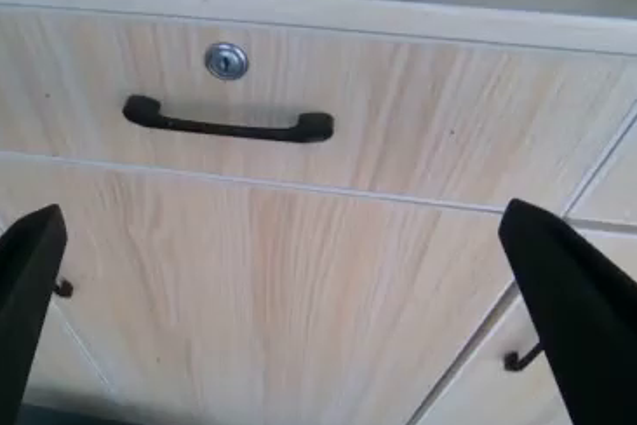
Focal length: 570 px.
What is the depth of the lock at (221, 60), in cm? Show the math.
Actual size ≈ 2.5 cm
Opposite edges: (204, 60), (248, 60)
Size in pixels = 248 − 204 = 44 px
Distance from the camera = focal length × actual size ÷ size in pixels = 570 × 2.5 ÷ 44 = 32.4 cm
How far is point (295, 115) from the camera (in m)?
0.344
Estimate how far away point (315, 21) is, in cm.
28.8
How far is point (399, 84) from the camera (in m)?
0.312
